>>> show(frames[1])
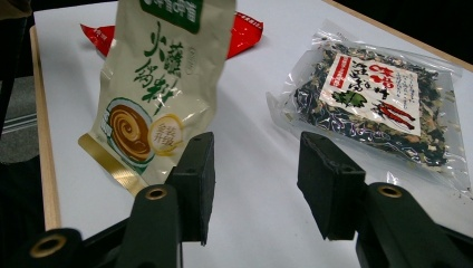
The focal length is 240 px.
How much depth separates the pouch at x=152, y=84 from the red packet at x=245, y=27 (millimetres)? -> 185 mm
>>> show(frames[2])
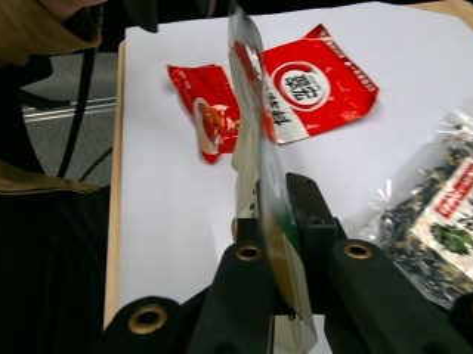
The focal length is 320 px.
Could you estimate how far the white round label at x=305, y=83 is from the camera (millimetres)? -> 391 mm
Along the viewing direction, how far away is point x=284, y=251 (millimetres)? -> 75 mm
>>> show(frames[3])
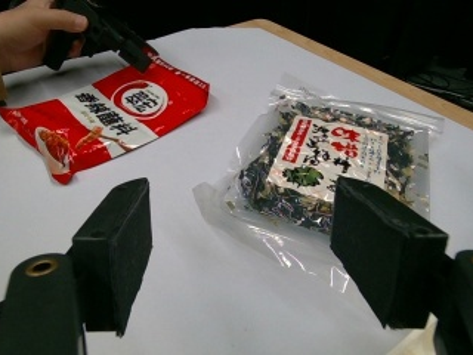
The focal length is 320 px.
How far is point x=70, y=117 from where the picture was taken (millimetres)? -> 352 mm
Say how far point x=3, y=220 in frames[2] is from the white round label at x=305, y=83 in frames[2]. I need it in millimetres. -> 352 mm
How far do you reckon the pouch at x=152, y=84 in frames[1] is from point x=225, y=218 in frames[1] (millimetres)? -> 112 mm
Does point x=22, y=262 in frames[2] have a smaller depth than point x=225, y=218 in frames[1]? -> no
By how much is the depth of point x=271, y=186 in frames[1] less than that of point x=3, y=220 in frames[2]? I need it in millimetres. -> 120 mm
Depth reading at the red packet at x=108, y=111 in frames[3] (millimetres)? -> 382 mm
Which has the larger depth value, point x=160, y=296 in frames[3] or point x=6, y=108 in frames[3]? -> point x=6, y=108 in frames[3]
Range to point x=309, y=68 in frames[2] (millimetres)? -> 400 mm
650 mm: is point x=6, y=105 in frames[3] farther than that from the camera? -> no
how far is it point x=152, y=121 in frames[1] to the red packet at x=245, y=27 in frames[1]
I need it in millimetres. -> 252 mm
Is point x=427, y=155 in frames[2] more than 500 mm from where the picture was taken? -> no
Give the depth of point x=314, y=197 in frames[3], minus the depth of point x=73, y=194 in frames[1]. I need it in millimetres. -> 98 mm
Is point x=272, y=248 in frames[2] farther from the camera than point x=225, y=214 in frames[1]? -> no
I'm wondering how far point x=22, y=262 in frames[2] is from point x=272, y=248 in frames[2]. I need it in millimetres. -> 314 mm
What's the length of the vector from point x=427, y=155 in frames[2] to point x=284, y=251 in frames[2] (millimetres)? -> 296 mm
